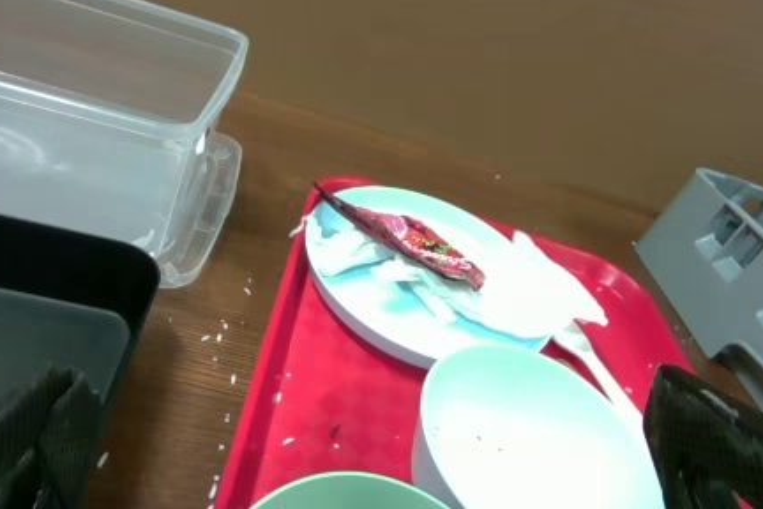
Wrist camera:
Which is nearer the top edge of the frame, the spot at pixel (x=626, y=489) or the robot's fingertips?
The robot's fingertips

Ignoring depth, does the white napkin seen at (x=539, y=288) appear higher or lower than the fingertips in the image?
Higher

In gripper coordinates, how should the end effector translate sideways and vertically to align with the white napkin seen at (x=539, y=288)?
Right 0.121 meters, down 0.172 meters

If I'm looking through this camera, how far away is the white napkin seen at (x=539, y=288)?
0.413 meters

